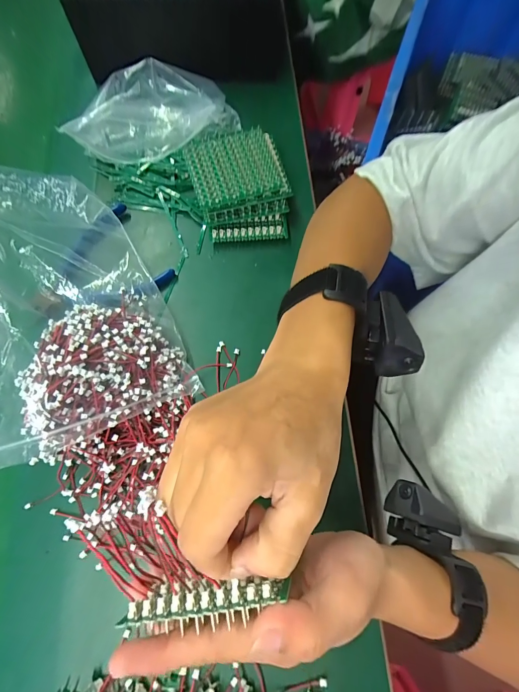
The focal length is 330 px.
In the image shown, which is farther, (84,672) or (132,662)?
(84,672)

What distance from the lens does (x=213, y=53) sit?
581 mm

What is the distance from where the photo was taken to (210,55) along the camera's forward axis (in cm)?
59.3

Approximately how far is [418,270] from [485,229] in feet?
0.32

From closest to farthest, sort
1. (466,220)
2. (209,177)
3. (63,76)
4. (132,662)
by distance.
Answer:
1. (132,662)
2. (466,220)
3. (209,177)
4. (63,76)

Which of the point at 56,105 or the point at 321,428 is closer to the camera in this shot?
the point at 321,428

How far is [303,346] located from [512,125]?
206 millimetres

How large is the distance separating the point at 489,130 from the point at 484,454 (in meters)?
0.24

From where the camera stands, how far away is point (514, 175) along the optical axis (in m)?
0.21

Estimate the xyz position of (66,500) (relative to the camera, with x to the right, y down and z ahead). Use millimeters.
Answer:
(-164, 131, 280)

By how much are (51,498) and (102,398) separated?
0.333 ft

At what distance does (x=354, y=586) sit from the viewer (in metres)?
0.16

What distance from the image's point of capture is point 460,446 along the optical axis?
290 mm

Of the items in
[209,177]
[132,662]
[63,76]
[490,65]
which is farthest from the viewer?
[490,65]

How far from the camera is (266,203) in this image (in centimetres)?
34.2

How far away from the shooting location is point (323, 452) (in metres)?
0.16

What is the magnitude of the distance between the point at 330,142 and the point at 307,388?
92.9 cm

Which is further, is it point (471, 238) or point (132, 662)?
point (471, 238)

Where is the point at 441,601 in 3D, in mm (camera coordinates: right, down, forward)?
(117, 164, 211)

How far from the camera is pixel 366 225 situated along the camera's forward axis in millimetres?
319

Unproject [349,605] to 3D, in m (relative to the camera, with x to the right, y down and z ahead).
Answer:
(0.042, 0.121, 0.153)

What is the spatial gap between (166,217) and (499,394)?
356mm

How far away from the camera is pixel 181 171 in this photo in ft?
1.22
